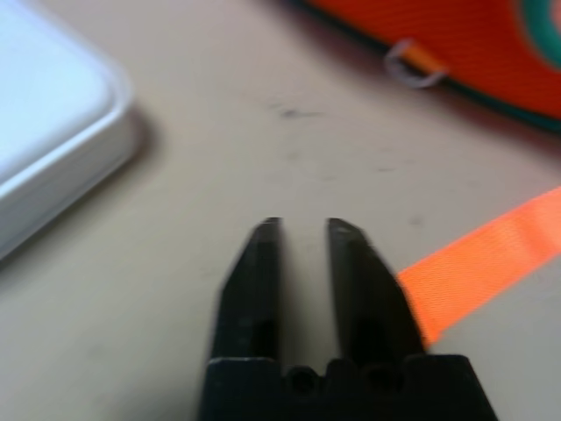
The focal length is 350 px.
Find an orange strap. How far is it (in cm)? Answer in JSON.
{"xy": [458, 278], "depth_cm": 14.4}
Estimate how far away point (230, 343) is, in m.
0.07
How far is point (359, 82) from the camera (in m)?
0.18
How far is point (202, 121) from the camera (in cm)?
15.5
